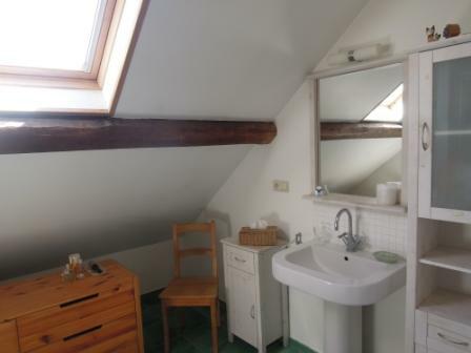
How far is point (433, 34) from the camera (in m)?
1.342
